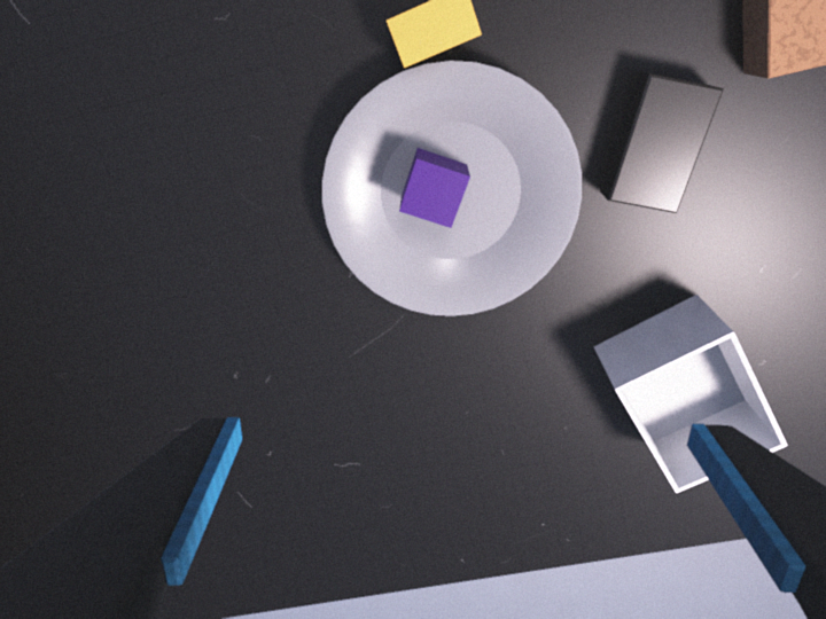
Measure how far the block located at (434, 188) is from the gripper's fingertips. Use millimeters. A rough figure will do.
233
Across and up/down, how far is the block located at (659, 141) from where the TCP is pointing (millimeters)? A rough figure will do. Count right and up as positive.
120, 8
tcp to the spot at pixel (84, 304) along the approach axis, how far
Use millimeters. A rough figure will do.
270
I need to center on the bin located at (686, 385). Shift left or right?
right
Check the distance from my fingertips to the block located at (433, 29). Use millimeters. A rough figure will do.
247
